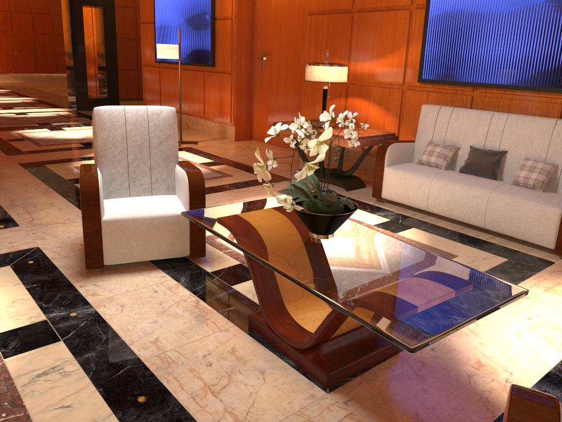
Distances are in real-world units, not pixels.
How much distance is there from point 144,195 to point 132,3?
11239 millimetres

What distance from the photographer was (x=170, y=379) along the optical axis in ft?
6.71

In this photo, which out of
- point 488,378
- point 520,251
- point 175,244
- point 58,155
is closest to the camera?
point 488,378

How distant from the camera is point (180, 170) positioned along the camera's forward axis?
3.25 meters

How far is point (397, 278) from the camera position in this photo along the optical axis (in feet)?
6.35

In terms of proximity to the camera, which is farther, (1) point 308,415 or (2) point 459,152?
(2) point 459,152

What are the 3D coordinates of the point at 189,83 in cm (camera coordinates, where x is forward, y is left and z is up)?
(849, 160, 189)

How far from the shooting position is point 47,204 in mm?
4256

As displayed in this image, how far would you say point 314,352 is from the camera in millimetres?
2110

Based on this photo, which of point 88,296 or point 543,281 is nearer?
point 88,296

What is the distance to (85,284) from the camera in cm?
284

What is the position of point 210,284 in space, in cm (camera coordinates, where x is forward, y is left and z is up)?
(290, 42, -55)

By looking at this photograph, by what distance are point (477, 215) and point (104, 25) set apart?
9.54m

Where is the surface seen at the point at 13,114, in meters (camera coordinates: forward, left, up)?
(9.90, 5.43, 1.58)

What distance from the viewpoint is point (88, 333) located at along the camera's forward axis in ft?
7.72

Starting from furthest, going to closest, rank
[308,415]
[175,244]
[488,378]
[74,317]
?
[175,244] > [74,317] > [488,378] > [308,415]

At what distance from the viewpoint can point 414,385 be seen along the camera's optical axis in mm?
2070

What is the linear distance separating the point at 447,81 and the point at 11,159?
506 cm

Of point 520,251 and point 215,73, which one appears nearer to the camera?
point 520,251

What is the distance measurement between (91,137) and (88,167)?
15.9 feet

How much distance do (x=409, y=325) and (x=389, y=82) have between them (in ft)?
13.4

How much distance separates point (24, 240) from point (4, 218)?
58 cm

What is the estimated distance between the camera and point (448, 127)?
14.8ft
